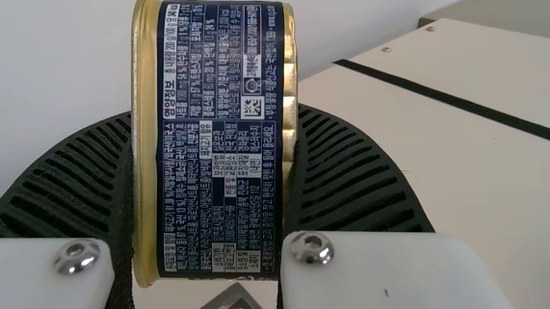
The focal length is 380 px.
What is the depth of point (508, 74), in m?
0.54
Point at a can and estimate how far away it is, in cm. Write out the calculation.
Pixel: (215, 64)
Endpoints: (214, 1), (214, 277)
Apparent span = 277 - 1 = 276 px
Physical span ≈ 7.8 cm
Distance from the camera = focal length × physical span / apparent span = 380 × 7.8 / 276 = 10.7 cm
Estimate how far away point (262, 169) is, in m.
0.10
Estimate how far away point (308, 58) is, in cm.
63.0
